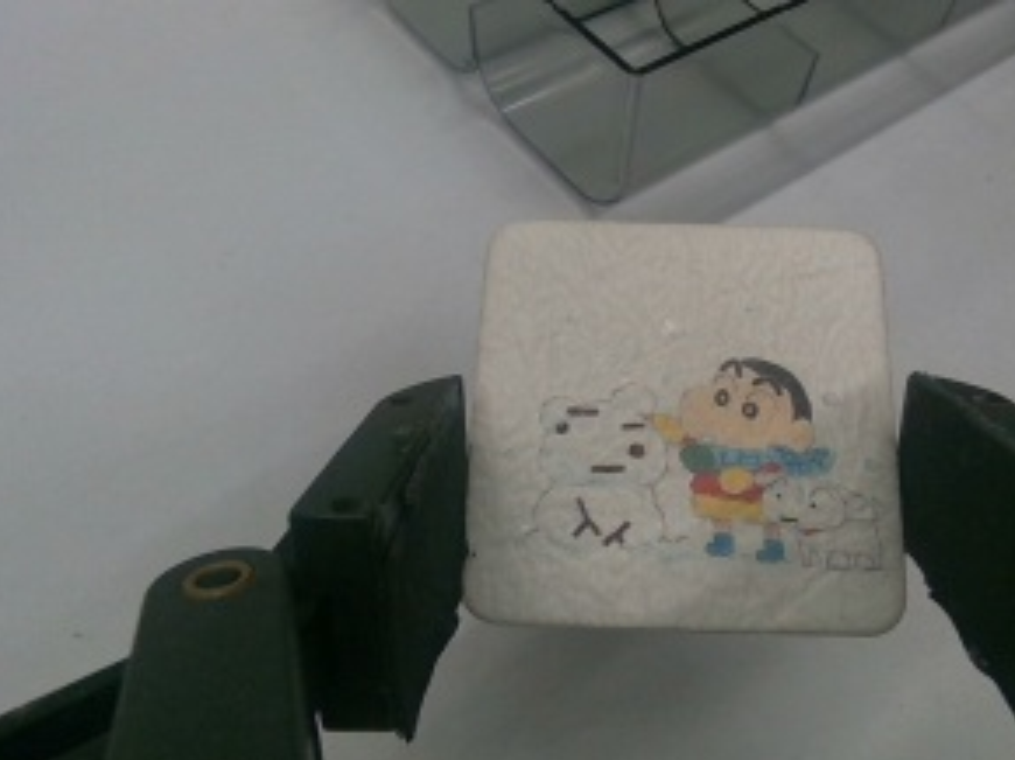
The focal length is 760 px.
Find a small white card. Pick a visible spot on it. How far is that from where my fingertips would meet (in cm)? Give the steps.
Where the fingertips would meet: pixel (670, 471), depth ≈ 11.4 cm
Small white card: pixel (684, 499), depth ≈ 8.9 cm
Ahead = object depth - fingertip depth = 8.9 - 11.4 = -2.5 cm
Right of the fingertips ≈ 0.0 cm
Down from the fingertips ≈ 0.2 cm
Total distance = √(ahead² + right² + down²) = √((-2.5)² + 0.0² + 0.2²) = 2.5 cm
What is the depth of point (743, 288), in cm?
9.7
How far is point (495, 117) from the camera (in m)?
0.205
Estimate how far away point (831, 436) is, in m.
0.092
